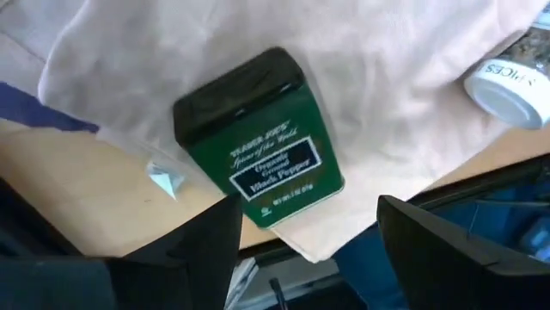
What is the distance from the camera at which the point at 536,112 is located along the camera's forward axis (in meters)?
0.13

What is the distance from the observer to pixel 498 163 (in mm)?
245

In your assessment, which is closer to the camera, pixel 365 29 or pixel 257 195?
pixel 365 29

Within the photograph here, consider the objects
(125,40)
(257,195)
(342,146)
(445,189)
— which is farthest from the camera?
(445,189)

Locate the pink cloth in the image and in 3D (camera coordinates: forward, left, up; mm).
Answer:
(361,95), at (142, -43, 32)

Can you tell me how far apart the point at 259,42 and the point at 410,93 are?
8.4 cm

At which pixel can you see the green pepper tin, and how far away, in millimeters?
[257,161], 131 millimeters

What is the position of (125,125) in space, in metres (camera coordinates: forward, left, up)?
(0.121, 0.066, 0.014)

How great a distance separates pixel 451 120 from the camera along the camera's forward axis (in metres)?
0.17

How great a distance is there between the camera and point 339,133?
0.532 feet

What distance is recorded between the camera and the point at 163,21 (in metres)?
0.10

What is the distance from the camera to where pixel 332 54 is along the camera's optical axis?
127mm

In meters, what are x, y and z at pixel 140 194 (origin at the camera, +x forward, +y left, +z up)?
(0.178, 0.088, -0.023)

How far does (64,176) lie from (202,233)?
0.14 m

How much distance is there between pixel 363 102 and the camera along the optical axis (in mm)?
145

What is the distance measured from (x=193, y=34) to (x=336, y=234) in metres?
0.18

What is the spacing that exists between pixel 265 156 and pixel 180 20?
65 millimetres

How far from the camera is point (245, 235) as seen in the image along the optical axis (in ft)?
0.72

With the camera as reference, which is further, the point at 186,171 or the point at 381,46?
the point at 186,171
